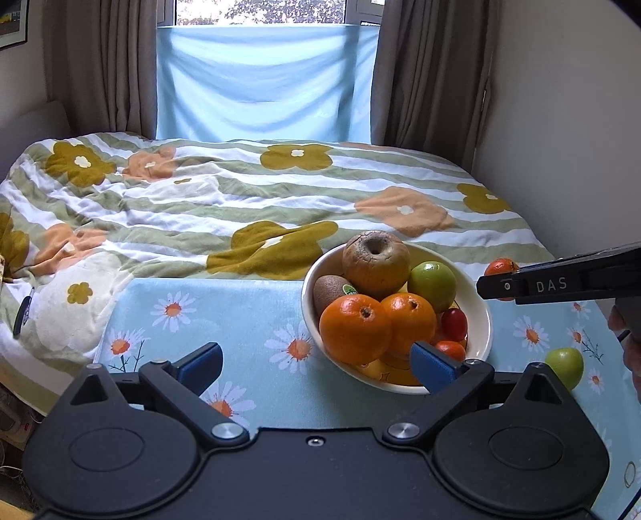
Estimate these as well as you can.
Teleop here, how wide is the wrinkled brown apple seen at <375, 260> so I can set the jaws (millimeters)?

70 millimeters

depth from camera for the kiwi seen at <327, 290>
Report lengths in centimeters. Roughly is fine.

28 centimeters

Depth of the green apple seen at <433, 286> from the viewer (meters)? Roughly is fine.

0.28 meters

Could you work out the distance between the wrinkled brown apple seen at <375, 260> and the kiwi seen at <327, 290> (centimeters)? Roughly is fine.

5 centimeters

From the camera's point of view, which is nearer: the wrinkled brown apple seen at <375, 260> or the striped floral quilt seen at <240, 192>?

the wrinkled brown apple

